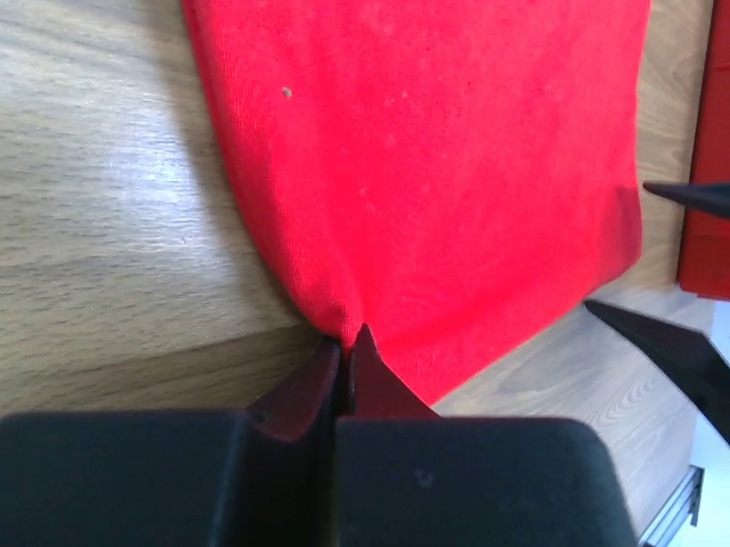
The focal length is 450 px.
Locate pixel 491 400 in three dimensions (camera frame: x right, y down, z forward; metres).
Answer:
(0.063, 0.063, 0.229)

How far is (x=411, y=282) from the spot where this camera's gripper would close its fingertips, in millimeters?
32

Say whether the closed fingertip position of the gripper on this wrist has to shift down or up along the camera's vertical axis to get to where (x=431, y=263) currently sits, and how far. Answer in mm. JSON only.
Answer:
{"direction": "up", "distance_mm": 24}

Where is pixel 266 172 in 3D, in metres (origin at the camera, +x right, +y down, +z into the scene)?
(-0.027, -0.028, 0.118)

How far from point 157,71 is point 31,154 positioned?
0.034 m

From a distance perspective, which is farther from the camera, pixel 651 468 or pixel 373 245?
pixel 651 468

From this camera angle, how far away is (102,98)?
9.9cm

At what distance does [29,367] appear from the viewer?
96 millimetres

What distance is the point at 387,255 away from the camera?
15.3cm

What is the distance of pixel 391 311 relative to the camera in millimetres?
158

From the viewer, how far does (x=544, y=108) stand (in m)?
0.210

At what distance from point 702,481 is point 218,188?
2.676 ft

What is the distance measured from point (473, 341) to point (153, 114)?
0.462ft

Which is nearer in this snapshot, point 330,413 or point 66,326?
point 330,413

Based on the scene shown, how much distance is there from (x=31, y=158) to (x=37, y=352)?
0.042m

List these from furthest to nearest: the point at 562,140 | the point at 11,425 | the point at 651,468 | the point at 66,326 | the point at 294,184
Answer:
the point at 651,468 → the point at 562,140 → the point at 294,184 → the point at 66,326 → the point at 11,425

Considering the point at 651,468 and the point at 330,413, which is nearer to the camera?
the point at 330,413

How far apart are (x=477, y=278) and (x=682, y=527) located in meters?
0.679

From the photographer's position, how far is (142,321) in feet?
0.363

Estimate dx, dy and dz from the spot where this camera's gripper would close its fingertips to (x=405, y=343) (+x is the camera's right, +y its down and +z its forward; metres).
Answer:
(0.020, 0.005, 0.016)

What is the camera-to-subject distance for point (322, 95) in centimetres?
13.0

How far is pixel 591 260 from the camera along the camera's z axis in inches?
10.15

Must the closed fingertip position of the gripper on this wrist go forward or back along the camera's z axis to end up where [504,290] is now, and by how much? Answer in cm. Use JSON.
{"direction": "forward", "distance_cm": 5.7}

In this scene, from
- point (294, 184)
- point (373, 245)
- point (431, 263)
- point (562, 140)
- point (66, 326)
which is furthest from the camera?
point (562, 140)

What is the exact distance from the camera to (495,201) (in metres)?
0.194

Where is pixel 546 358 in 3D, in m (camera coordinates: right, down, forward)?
(0.107, 0.048, 0.266)

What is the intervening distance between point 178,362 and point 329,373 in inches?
1.76
